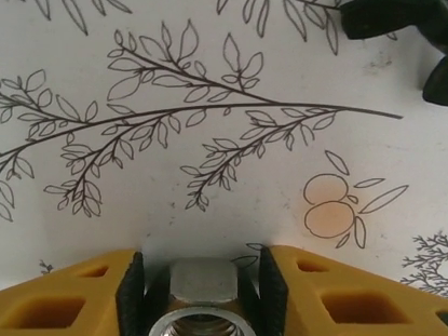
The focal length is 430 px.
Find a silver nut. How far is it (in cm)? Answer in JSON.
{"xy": [200, 327], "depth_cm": 8.9}
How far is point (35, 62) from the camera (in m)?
0.074
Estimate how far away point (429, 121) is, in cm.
7.8
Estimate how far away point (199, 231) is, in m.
0.089
